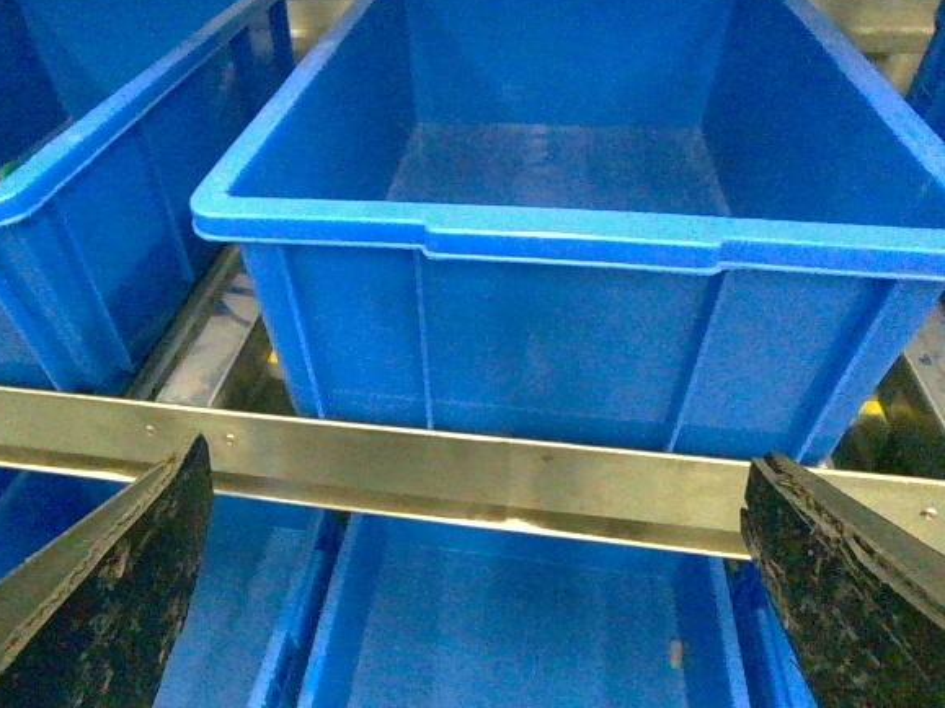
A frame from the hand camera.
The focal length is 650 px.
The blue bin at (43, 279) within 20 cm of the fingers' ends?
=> No
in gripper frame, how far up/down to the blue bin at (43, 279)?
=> Down 9.2 cm
